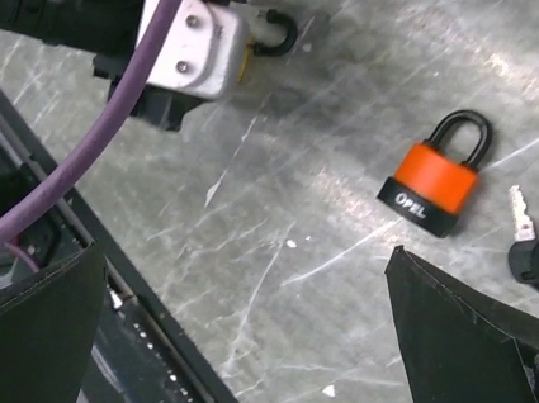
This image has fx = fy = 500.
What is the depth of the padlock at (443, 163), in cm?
28.6
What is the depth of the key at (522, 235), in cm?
27.3
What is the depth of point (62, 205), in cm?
55.2
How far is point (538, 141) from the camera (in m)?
0.27
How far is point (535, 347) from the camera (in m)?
0.07
